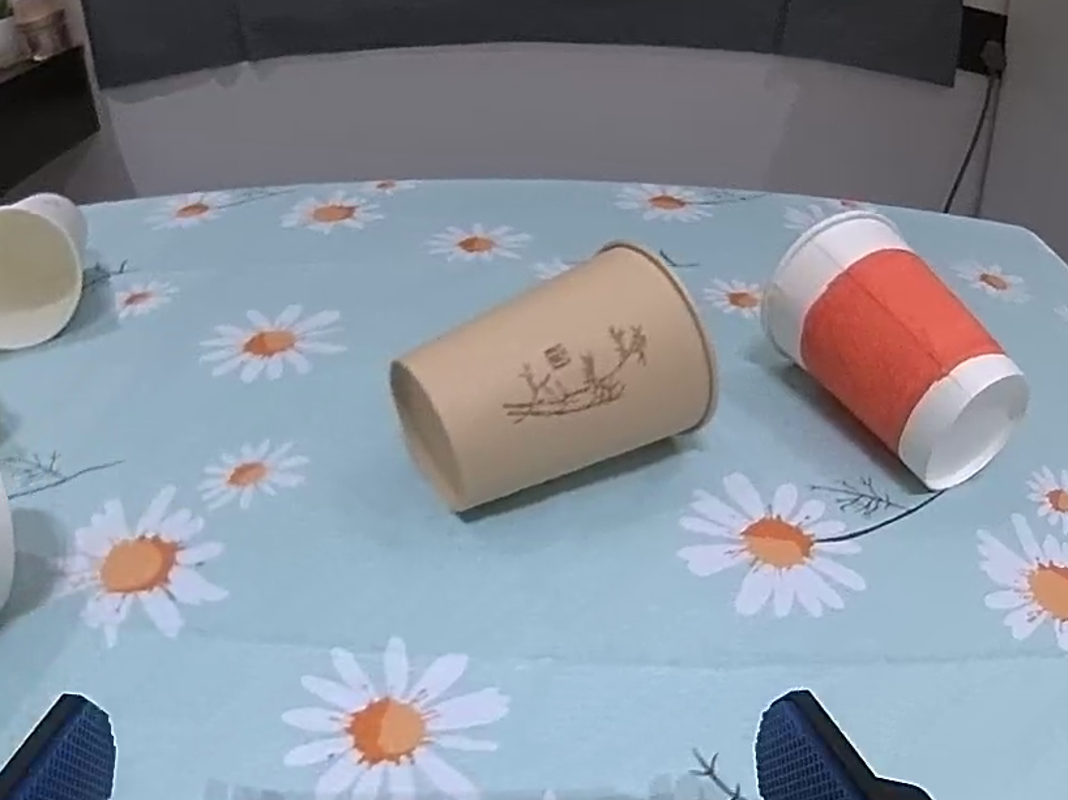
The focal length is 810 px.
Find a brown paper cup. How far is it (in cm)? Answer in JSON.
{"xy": [559, 393], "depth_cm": 22.6}
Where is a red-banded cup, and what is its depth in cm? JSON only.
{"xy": [898, 367], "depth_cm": 23.0}
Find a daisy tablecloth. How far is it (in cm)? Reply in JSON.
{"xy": [428, 628], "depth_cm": 22.0}
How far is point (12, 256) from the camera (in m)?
0.348
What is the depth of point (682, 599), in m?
0.220
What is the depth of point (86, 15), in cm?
91.3
